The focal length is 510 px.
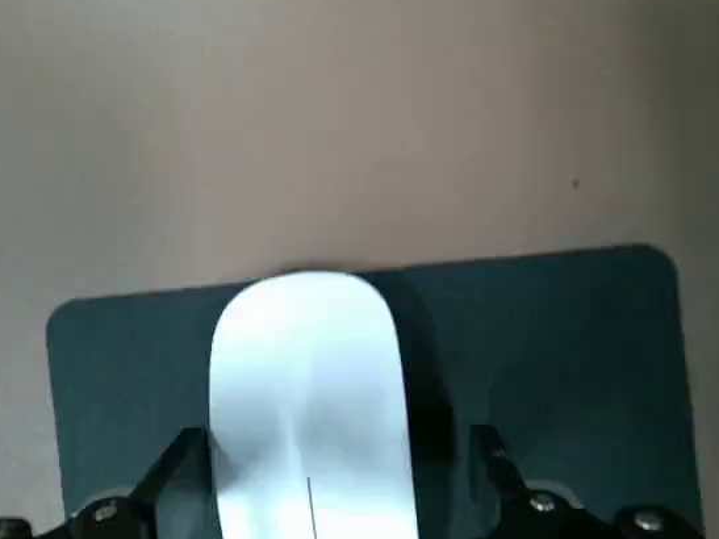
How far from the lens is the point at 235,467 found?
0.478ft

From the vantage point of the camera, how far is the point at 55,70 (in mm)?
177

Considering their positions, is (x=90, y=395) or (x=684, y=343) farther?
(x=90, y=395)

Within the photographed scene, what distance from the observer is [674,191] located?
0.155 meters

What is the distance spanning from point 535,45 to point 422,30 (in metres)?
0.036

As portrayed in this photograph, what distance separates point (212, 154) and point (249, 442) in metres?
0.093

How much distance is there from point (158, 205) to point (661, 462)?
0.597 feet

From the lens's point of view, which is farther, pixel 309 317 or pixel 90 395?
pixel 90 395

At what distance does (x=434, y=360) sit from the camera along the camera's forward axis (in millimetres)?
163

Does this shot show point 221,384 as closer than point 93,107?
Yes

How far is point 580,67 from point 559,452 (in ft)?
0.400

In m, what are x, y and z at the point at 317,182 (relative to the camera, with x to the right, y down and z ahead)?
(-0.014, -0.029, 0.167)

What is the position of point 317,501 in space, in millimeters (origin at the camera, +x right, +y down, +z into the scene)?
(-12, 65, 143)

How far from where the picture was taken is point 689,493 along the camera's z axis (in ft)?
0.509

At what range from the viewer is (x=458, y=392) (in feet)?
0.533

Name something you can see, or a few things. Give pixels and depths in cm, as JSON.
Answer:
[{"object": "white mouse", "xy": [310, 402], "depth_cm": 14.4}]

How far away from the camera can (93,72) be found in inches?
6.90

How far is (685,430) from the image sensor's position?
0.508 ft
